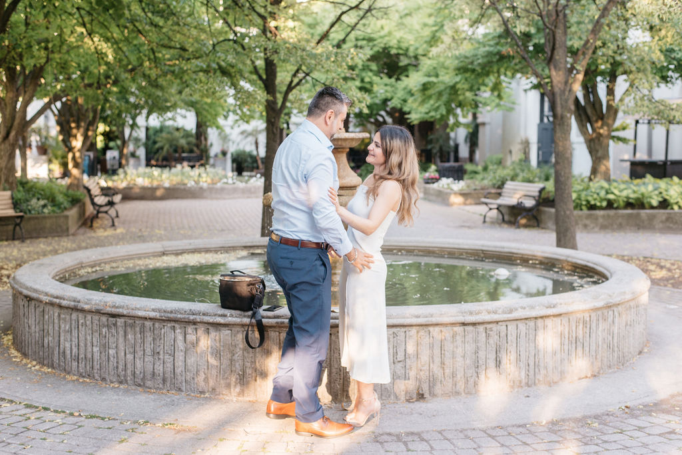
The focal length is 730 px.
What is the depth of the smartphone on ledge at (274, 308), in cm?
502.7
